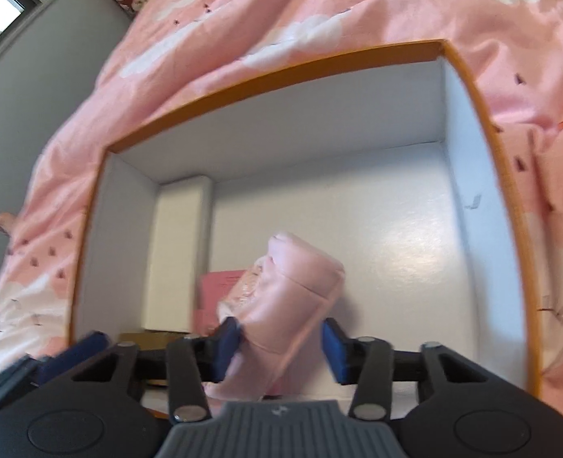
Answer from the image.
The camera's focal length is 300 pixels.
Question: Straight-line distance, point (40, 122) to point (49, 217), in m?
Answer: My estimate is 1.115 metres.

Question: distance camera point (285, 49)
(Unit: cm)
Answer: Around 30.2 centimetres.

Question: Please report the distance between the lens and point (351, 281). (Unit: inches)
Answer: Roughly 9.2 inches from the viewpoint.

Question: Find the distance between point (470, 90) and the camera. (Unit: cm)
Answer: 13.5 centimetres, roughly.

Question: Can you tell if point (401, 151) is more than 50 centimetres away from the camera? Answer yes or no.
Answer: no

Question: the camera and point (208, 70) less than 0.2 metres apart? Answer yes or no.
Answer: no

